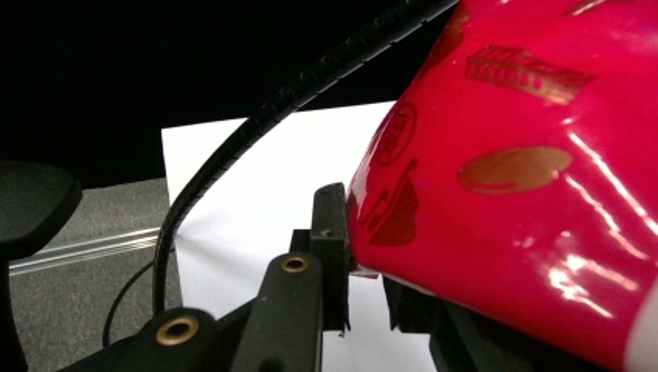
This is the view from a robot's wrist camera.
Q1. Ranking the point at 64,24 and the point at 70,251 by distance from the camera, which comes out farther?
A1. The point at 70,251.

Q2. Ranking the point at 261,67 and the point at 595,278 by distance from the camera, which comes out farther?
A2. The point at 261,67.

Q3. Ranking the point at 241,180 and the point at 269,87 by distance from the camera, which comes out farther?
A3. The point at 269,87.

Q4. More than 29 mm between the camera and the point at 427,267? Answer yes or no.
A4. Yes.

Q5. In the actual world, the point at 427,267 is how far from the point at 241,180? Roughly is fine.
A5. Around 265 mm.

